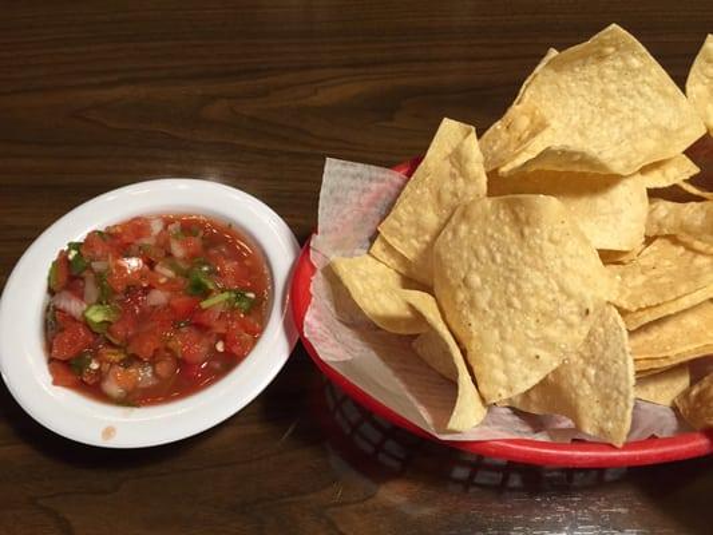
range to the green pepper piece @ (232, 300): 46.1 cm
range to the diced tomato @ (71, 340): 44.8 cm
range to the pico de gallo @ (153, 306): 45.8 cm
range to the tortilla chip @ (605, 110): 44.9 cm
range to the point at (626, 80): 44.6 cm
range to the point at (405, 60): 59.4 cm
